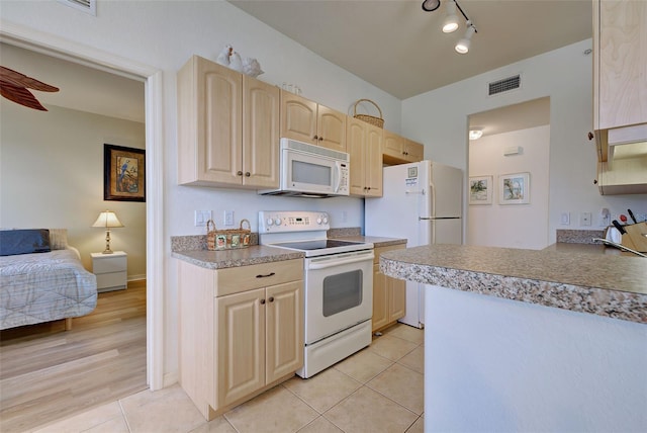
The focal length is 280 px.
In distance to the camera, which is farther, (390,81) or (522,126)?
(522,126)

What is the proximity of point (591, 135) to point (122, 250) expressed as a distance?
563cm

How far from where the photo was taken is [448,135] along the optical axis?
11.6ft

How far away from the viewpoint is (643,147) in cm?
96

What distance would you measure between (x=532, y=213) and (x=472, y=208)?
2.99 feet

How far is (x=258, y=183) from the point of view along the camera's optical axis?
2.02 meters

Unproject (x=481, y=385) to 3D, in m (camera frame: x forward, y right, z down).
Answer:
(0.67, 0.37, 0.40)

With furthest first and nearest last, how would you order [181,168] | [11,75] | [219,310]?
[11,75]
[181,168]
[219,310]

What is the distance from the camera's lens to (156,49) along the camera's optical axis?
74.1 inches

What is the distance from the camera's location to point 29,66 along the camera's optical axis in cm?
269

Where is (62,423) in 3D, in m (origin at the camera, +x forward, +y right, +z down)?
(1.57, -1.45, 1.15)

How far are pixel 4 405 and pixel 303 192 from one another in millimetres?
2310

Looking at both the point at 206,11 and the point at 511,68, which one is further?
the point at 511,68

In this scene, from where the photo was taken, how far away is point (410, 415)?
1.64 m

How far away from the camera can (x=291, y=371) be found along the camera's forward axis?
1.88 m

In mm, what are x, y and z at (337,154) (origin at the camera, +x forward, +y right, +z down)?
(2520, 122, -555)

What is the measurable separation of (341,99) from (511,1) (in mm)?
1617

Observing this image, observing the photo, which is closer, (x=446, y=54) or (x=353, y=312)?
(x=353, y=312)

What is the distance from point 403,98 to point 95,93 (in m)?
3.93

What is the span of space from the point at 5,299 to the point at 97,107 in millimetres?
2716

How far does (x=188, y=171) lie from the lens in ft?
5.99

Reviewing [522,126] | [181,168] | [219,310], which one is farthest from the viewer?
[522,126]

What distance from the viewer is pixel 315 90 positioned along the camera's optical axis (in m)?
2.89
